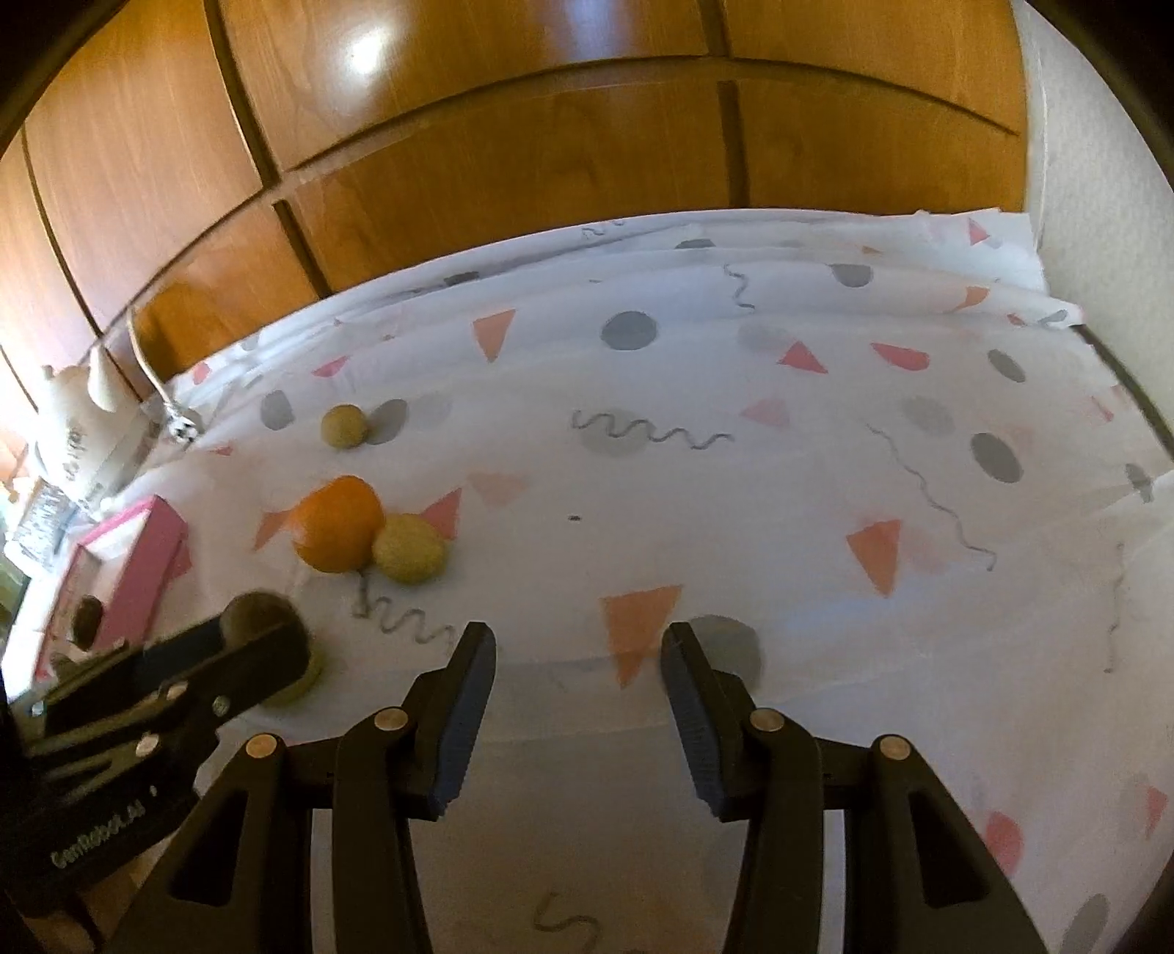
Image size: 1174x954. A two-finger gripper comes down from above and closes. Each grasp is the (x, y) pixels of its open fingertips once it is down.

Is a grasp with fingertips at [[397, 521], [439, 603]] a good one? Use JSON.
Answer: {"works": false, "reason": "blocked"}

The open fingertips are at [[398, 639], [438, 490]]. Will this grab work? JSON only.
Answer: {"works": true}

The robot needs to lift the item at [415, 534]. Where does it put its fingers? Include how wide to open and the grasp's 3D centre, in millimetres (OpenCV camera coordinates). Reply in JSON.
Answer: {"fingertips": [[368, 600], [463, 517]], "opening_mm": 47, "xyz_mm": [-59, 17, 158]}

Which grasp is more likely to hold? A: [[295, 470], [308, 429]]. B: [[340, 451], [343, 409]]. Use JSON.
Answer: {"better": "B", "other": "misses"}

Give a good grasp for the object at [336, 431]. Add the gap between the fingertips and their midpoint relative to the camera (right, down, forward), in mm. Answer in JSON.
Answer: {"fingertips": [[331, 462], [351, 400]], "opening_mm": 53, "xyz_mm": [-127, -45, 219]}

